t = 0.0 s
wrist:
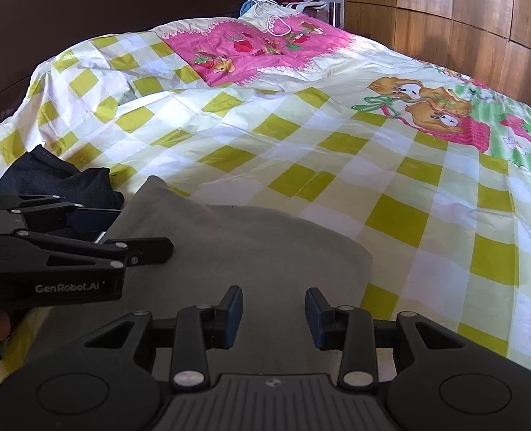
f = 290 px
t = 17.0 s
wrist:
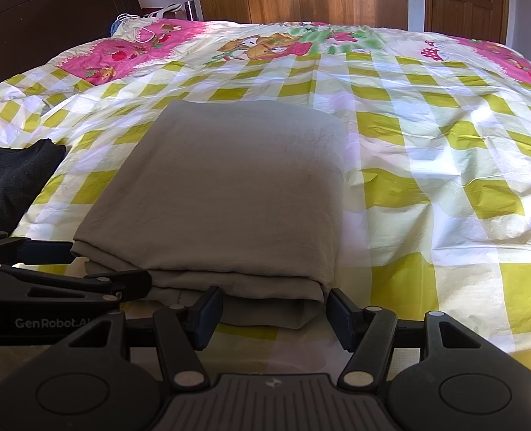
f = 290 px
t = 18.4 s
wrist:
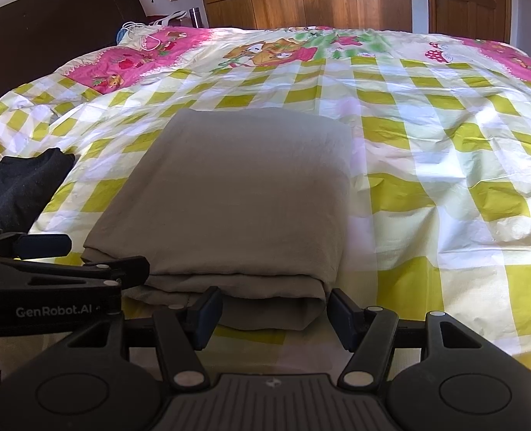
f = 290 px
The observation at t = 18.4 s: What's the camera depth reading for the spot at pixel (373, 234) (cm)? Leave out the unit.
19.7

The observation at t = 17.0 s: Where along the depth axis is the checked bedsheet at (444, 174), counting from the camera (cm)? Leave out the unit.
24.0

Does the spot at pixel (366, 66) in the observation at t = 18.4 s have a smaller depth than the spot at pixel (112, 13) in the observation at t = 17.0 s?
Yep

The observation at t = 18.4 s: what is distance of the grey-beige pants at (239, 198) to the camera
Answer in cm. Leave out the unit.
21.1

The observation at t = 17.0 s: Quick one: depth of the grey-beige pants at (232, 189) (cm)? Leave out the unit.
20.8

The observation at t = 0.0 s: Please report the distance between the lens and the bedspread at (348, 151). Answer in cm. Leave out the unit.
35.0

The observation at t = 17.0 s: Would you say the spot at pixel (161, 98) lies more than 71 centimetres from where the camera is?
Nope

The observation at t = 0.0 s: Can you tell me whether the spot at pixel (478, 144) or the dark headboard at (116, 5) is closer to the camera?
spot at pixel (478, 144)

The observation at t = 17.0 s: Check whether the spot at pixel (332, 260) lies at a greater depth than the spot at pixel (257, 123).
Nope

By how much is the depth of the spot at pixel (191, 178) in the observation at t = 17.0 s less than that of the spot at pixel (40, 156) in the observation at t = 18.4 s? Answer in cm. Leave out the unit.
16.8

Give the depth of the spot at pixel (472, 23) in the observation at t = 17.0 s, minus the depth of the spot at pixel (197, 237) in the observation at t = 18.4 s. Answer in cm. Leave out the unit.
150.3

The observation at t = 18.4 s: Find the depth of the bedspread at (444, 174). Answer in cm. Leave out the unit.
24.2

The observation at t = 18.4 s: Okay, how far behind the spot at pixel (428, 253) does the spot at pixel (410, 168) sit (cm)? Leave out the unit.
8.5

